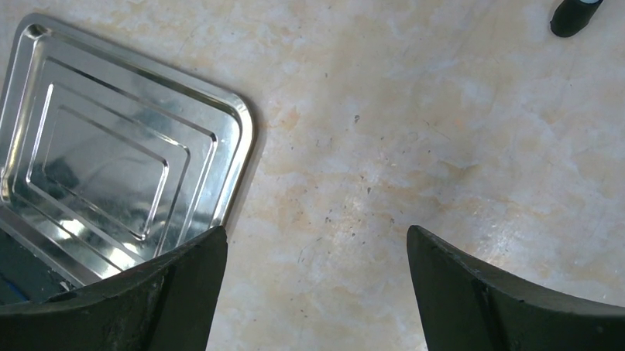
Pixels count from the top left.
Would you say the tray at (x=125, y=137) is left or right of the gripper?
Left

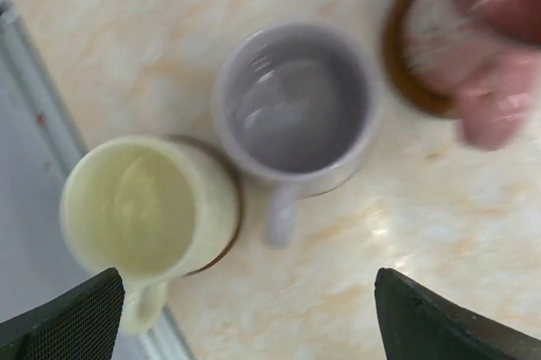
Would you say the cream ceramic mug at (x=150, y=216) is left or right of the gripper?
Left

